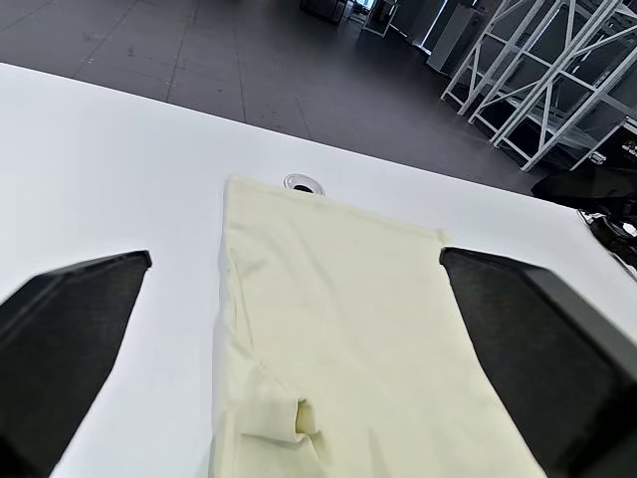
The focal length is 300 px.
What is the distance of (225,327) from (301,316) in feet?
0.230

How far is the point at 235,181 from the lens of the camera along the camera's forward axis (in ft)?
1.270

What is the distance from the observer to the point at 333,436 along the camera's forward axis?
221 millimetres

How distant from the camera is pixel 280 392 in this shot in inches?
8.97

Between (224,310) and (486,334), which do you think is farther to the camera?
(224,310)

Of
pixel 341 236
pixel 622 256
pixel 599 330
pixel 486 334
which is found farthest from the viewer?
pixel 622 256

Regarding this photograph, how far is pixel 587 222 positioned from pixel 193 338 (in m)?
1.022

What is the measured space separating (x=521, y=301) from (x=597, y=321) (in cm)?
1.3

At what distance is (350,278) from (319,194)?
15.1cm

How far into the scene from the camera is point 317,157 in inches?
19.99

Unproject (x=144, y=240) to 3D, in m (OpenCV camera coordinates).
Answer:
(-0.160, -0.013, 0.279)

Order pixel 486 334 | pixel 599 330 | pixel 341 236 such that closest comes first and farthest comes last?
pixel 599 330 → pixel 486 334 → pixel 341 236

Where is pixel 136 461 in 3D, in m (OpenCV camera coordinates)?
(-0.104, 0.119, 0.173)

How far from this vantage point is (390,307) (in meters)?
0.337

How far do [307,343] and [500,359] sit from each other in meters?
0.211

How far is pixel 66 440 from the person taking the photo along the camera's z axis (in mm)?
62

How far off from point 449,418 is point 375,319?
4.23 inches

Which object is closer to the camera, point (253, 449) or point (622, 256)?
point (253, 449)

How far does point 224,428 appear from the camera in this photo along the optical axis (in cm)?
19.9

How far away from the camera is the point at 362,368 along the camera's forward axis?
27.0cm

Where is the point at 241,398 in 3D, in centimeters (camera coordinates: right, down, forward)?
(-5.5, 10.2, 21.5)

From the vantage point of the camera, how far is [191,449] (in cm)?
18.6

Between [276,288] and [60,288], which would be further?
[276,288]
